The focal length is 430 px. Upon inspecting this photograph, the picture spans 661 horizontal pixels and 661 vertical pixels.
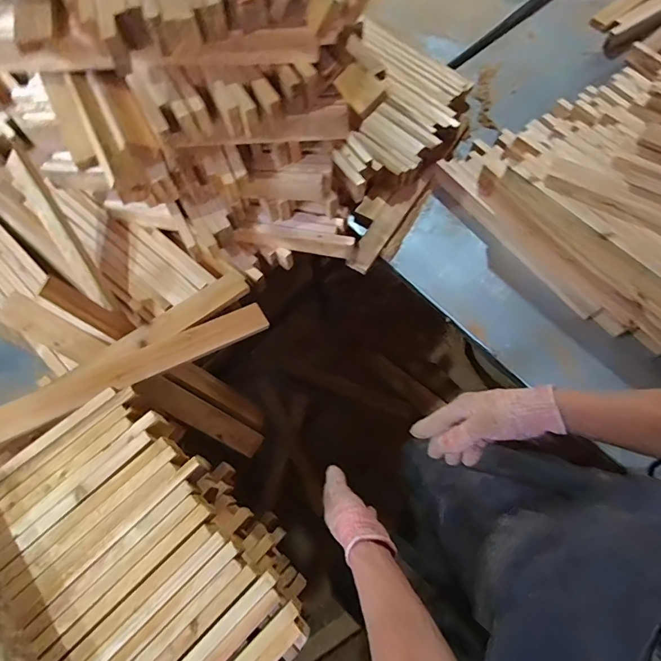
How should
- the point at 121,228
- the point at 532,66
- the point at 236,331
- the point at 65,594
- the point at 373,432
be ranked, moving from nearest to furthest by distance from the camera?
the point at 65,594 < the point at 236,331 < the point at 121,228 < the point at 532,66 < the point at 373,432

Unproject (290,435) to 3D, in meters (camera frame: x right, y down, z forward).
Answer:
(-0.133, 0.348, 1.414)

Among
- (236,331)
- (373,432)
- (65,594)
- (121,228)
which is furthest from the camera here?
(373,432)

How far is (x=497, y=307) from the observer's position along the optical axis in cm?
86.2

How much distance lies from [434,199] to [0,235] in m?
0.904

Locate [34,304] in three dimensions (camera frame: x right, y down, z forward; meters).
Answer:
(-0.455, -0.039, 0.655)

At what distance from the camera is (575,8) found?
47.33 inches

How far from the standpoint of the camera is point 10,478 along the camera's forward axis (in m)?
0.580

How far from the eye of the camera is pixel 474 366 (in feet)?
4.182

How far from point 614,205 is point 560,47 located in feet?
2.146

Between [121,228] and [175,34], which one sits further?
[121,228]

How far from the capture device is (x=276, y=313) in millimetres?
1436

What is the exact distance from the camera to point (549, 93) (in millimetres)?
1128

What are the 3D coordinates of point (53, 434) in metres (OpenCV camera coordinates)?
(-0.393, 0.148, 0.606)

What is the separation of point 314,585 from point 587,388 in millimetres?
963

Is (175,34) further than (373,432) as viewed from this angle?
No

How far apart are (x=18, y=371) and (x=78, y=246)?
257 mm

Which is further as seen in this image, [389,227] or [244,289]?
[389,227]

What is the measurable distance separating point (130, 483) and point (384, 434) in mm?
966

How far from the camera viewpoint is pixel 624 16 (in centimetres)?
117.5

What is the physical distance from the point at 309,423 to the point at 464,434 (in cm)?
96.8

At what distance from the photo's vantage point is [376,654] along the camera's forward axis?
0.411 metres

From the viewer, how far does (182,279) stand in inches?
32.18
